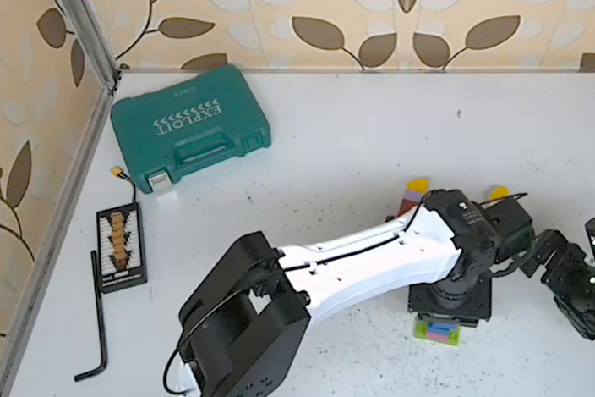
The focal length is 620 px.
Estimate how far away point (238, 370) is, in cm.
48.9
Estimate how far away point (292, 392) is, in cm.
85.4
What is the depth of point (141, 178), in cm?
102.1
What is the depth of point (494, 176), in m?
1.079
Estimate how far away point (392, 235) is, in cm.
57.0
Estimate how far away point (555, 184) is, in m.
1.067
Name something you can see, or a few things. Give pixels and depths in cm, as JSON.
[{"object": "green plastic tool case", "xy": [172, 135], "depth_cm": 107.3}, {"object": "black parallel charging board", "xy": [125, 248], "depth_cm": 97.1}, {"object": "red black cable yellow plug", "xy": [134, 200], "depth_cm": 103.4}]
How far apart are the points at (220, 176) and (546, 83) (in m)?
0.649
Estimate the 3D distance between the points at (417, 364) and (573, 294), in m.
0.256
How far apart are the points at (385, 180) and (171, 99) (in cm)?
41.4
